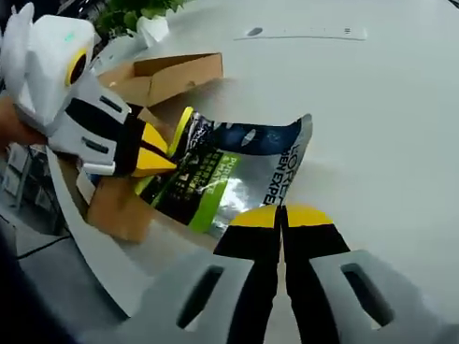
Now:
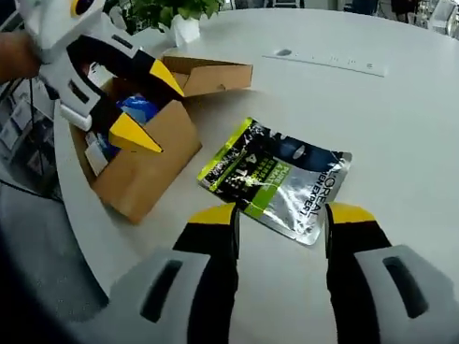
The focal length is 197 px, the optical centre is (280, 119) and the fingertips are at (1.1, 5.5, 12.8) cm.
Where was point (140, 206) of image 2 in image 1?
[138, 225]
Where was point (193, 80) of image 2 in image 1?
[158, 86]
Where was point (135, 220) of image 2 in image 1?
[135, 240]
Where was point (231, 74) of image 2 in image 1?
[199, 67]
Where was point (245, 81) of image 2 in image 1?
[215, 72]
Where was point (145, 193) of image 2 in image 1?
[139, 212]
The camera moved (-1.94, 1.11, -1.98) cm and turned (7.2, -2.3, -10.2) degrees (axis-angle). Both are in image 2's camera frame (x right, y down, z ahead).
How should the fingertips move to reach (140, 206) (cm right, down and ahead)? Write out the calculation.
Same point in image 1: (138, 225)
Lens distortion: too large to triangulate
Depth ≈ 17.8 cm
Right of the camera ≈ -17.0 cm
Down from the camera ≈ 10.6 cm
Offset = (right, down, depth) - fingertips = (-17.0, 10.6, 17.8) - (1.1, 5.5, 12.8) = (-18.1, 5.1, 5.0) cm
Between the fingers? no
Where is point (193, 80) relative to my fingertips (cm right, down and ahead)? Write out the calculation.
Same point in image 1: (158, 86)
Lens distortion: too large to triangulate
Depth ≈ 21.7 cm
Right of the camera ≈ -10.4 cm
Down from the camera ≈ -4.6 cm
Offset = (right, down, depth) - fingertips = (-10.4, -4.6, 21.7) - (1.1, 5.5, 12.8) = (-11.5, -10.1, 8.9) cm
Between the fingers? no
